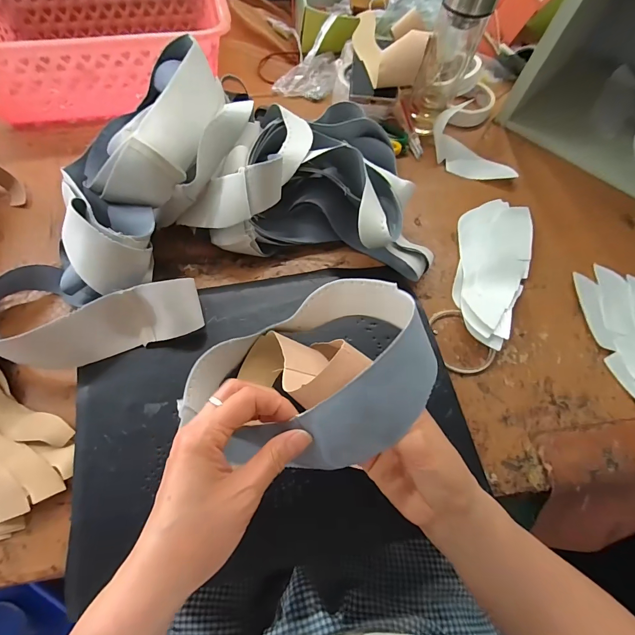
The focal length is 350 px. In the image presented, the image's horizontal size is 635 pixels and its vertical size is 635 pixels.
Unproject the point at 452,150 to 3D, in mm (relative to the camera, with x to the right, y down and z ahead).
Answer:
(212, -265, 592)

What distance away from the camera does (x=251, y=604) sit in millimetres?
361

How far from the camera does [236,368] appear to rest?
379 millimetres

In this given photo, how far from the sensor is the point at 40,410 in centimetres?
36.1

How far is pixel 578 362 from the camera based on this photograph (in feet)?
1.51

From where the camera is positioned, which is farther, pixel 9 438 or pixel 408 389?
pixel 9 438

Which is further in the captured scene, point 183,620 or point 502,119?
point 502,119

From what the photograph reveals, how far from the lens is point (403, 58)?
20.87 inches

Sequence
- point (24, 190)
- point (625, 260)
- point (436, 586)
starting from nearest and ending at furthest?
1. point (436, 586)
2. point (24, 190)
3. point (625, 260)

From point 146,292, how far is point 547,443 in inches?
18.77

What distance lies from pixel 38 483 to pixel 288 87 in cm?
71.1

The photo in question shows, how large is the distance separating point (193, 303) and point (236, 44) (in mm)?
591

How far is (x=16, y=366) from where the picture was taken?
37.1 centimetres

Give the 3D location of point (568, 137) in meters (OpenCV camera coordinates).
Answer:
(0.440, -0.317, 0.678)

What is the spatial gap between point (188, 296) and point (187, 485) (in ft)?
0.80

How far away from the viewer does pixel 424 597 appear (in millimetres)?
395

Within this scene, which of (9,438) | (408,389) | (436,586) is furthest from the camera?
(436,586)

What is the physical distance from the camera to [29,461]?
0.32 metres

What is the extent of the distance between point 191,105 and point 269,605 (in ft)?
1.95

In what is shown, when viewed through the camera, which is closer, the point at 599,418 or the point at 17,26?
the point at 599,418

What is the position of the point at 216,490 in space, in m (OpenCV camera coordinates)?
(-0.060, 0.101, 0.193)

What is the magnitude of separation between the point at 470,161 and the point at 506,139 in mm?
103

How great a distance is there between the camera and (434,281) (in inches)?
19.47
